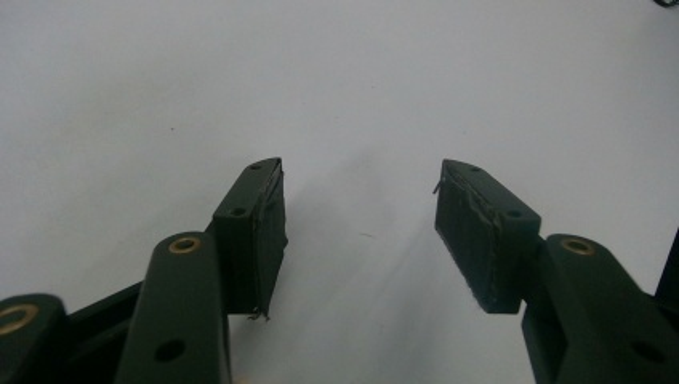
From where the camera sits, does pixel (498, 245) lie nearer than pixel (306, 365)? Reply YES or NO.
YES
Depth reading at pixel (305, 55)? I need it in metres.
0.153 m
Guess how far pixel (322, 188) is from the lens. I need it in metres.
0.134 m
How far does pixel (322, 290) lie from the point of view of this shot? I need it in metres.
0.121 m
